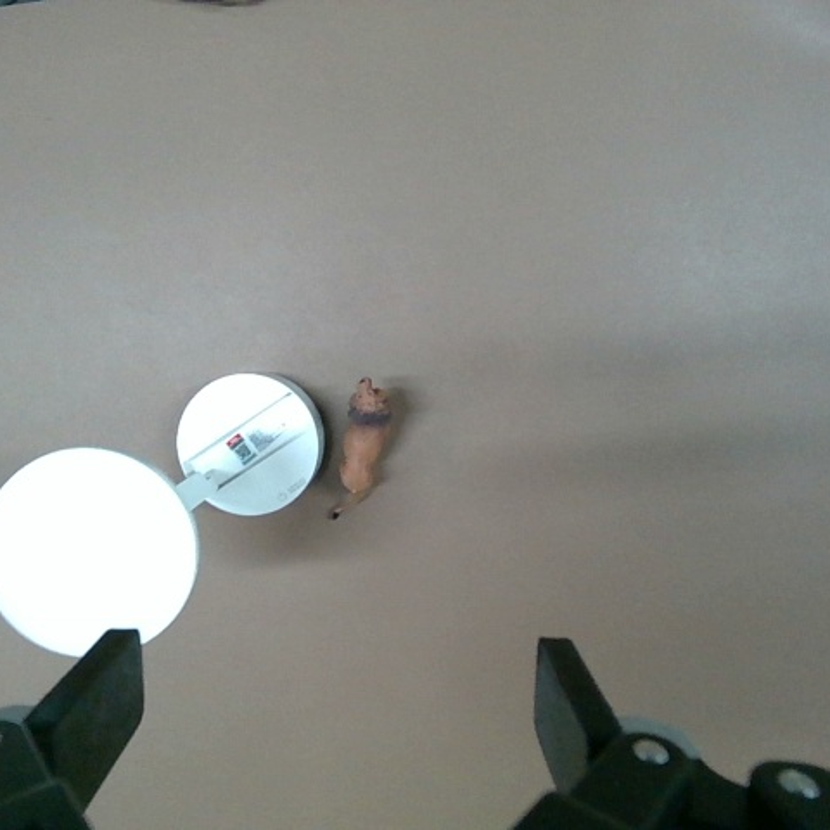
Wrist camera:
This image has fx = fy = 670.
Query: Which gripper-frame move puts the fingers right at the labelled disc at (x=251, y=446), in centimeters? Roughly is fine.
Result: left by 10 cm, up by 1 cm and forward by 40 cm
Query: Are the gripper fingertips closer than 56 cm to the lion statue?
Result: yes
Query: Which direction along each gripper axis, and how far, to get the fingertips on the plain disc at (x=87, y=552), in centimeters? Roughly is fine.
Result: left by 15 cm, down by 3 cm and forward by 20 cm
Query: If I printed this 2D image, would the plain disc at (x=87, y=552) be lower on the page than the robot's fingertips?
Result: no
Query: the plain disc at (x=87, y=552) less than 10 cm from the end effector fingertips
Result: no
